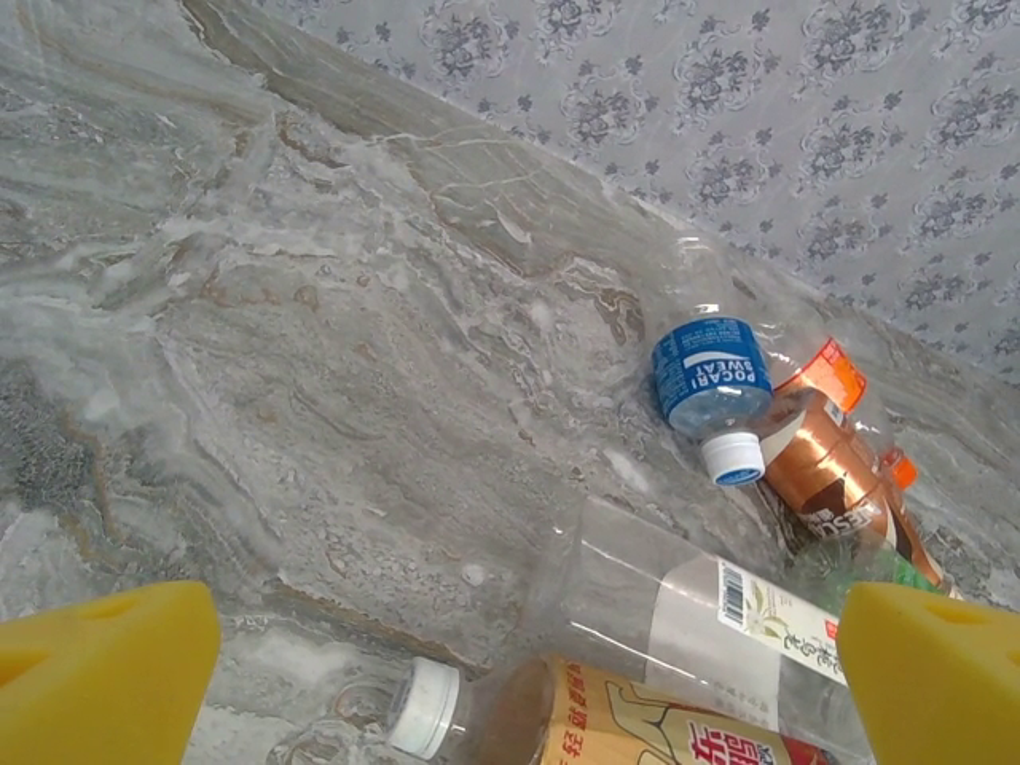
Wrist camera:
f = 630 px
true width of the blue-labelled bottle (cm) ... 6
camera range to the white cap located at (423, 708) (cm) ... 21
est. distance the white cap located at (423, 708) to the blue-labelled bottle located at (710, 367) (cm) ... 23
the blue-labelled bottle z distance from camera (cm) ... 35
